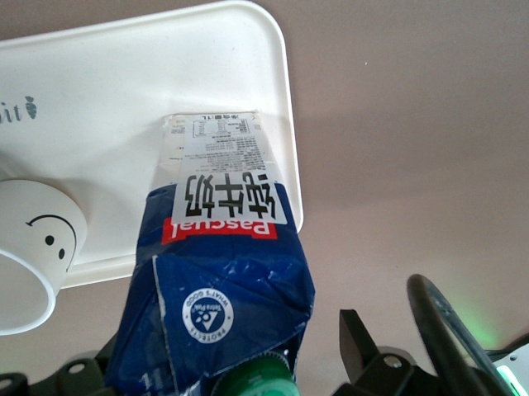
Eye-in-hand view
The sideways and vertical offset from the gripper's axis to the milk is 0.6 cm left and 4.7 cm up.
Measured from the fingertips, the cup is 16.3 cm away.
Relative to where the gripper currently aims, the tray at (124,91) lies 9.5 cm left and 13.2 cm up.
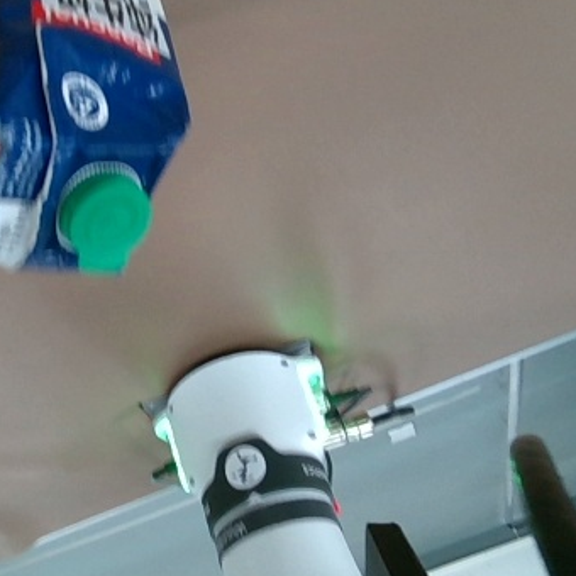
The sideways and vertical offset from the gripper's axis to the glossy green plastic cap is 2.6 cm left and 7.8 cm up.
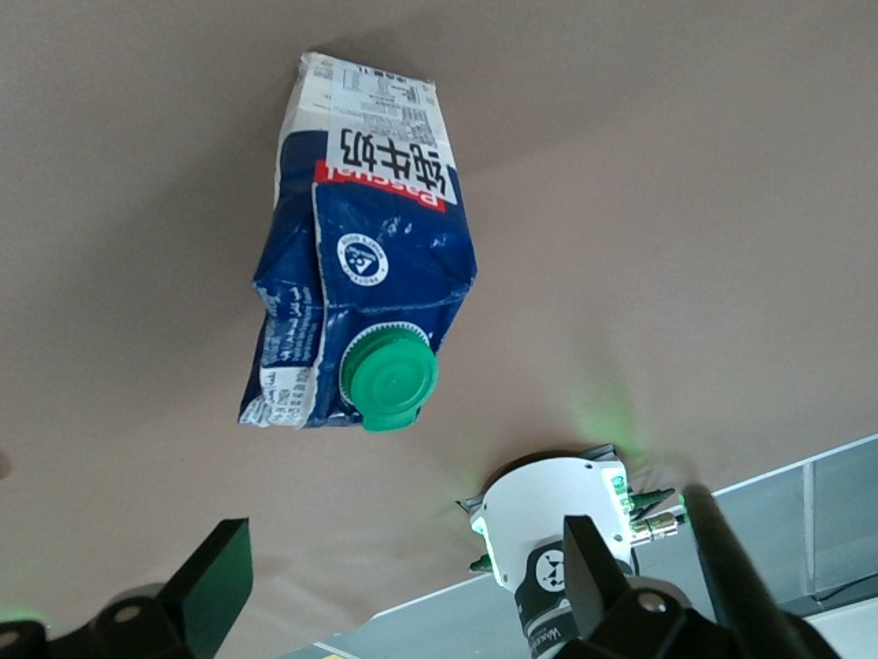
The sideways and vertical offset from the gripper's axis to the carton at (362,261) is 1.3 cm left and 8.1 cm up.
